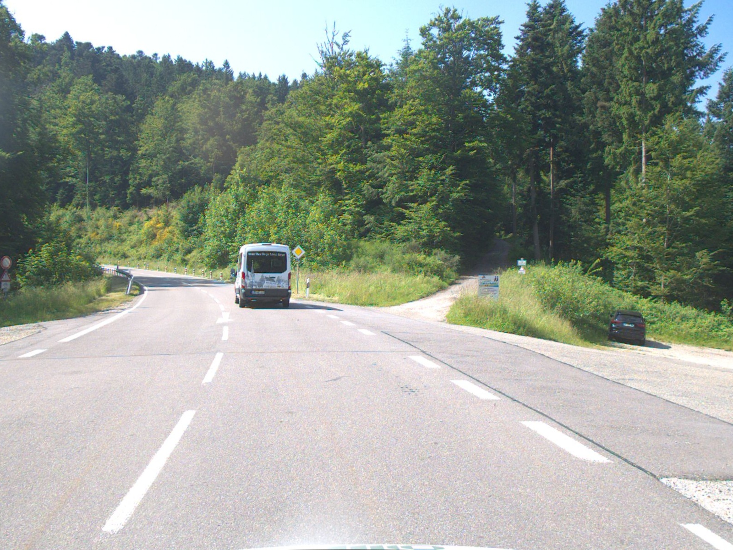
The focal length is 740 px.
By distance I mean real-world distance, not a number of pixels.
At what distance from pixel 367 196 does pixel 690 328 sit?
30538 mm

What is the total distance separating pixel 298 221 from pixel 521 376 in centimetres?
5551

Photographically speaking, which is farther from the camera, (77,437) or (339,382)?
(339,382)

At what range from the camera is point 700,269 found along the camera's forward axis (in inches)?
1929

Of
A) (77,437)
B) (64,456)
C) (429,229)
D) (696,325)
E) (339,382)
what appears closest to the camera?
(64,456)

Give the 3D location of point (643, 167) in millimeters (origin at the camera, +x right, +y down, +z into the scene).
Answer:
(19979, -7387, 53933)

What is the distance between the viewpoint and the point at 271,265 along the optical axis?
28296 millimetres

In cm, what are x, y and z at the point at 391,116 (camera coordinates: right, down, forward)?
(214, -1316, 6440)

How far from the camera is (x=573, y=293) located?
36.0 m

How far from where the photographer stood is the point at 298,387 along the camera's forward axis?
9.78 m

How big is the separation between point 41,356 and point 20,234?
191ft

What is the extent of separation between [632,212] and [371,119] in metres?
27.4

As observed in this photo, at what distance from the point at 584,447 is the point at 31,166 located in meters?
67.8

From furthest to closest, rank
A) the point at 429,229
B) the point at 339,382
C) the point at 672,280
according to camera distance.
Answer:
the point at 429,229 → the point at 672,280 → the point at 339,382

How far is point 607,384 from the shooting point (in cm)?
1110

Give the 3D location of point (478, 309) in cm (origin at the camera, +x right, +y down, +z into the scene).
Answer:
(439, 127, 2918)

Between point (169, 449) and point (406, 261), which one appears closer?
point (169, 449)

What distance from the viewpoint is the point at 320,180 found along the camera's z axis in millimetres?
77942

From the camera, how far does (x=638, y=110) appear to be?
5319 centimetres

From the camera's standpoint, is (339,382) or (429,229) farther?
(429,229)

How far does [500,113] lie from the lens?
62475 millimetres

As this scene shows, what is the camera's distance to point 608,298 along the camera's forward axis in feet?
145

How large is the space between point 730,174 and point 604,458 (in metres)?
59.3
